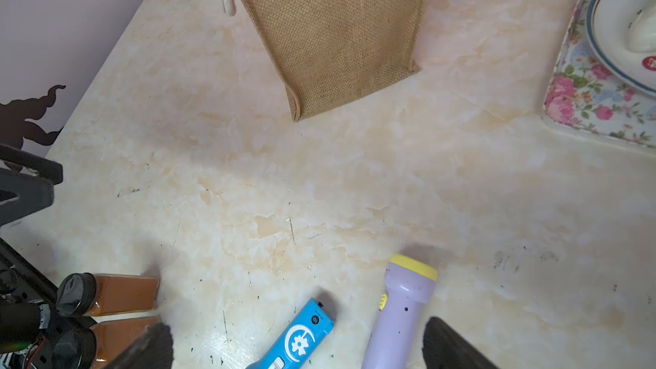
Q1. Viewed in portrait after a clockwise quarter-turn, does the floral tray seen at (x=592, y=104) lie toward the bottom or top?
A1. bottom

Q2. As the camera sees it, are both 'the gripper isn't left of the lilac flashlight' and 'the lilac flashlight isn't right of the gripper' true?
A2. no

